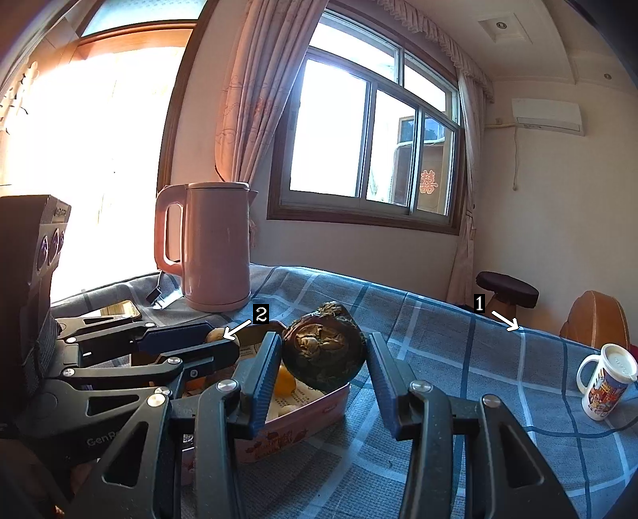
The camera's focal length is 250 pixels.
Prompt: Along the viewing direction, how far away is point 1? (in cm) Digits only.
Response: 32.8

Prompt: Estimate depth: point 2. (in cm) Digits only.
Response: 15.3

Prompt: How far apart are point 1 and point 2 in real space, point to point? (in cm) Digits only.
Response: 45.0

